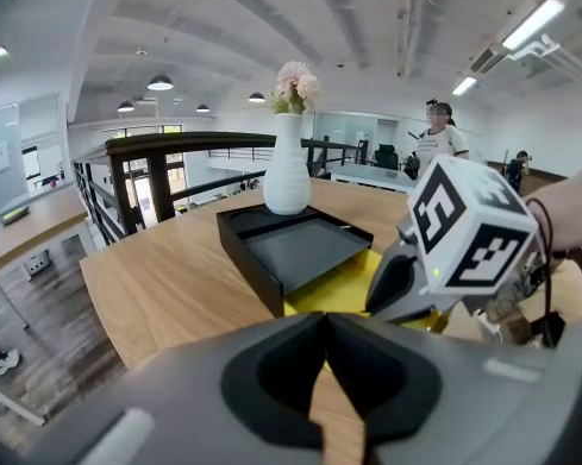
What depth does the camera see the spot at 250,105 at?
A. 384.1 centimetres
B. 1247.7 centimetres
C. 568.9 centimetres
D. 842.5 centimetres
C

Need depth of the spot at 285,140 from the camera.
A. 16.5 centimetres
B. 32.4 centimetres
B

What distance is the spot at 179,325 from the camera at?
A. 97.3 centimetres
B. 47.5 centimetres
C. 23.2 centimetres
C

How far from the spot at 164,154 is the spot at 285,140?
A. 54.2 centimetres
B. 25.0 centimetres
A

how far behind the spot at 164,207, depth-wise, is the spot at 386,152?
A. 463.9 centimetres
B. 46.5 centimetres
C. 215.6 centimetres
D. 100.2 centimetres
C

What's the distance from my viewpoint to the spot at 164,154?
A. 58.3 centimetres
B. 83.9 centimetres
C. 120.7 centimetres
A

